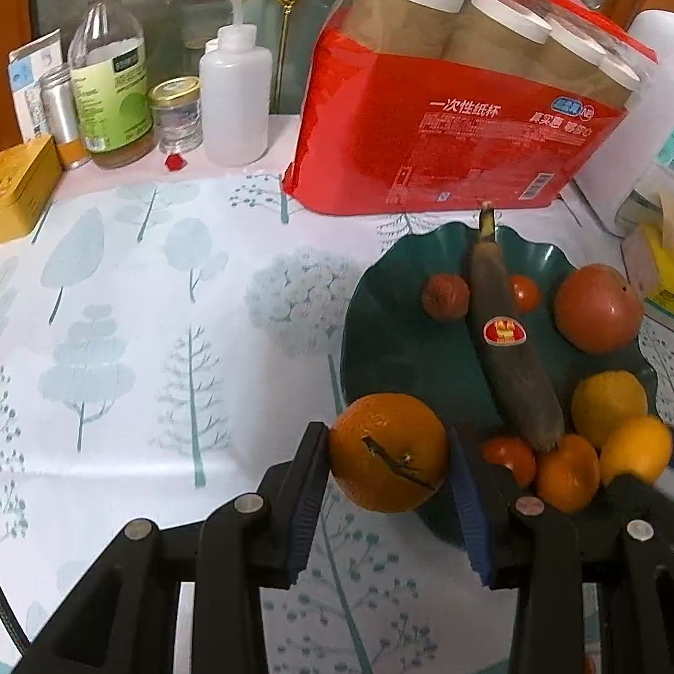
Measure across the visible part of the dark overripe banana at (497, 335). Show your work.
Real size ≈ 3.3 cm
Edges: (473, 344), (523, 326)
Apparent size = √((523 − 473)² + (344 − 326)²) = 53 px
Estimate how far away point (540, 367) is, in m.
0.199
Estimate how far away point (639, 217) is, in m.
0.342
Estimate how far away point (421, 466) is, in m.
0.106
